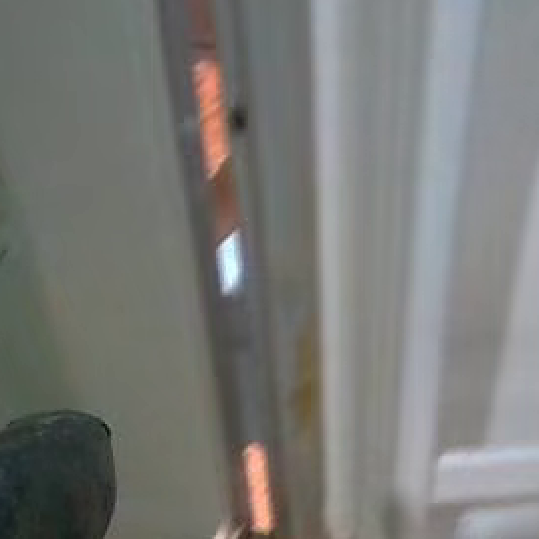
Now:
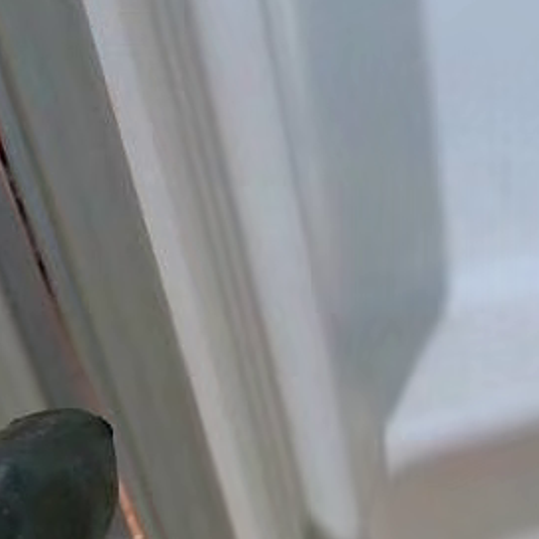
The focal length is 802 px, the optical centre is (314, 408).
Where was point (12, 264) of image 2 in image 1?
out of view
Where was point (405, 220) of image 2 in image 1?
out of view
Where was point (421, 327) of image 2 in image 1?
out of view
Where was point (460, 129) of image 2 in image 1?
out of view
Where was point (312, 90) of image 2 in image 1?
out of view
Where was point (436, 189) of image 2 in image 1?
out of view
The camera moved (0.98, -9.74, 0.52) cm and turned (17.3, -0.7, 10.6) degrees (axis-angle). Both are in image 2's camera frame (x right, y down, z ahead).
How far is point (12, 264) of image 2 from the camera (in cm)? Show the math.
Same point in image 1: out of view, so can't triangulate
Depth by eye ≈ 24.5 cm
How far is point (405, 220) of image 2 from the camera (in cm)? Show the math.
Same point in image 1: out of view, so can't triangulate
Depth by eye ≈ 22.9 cm
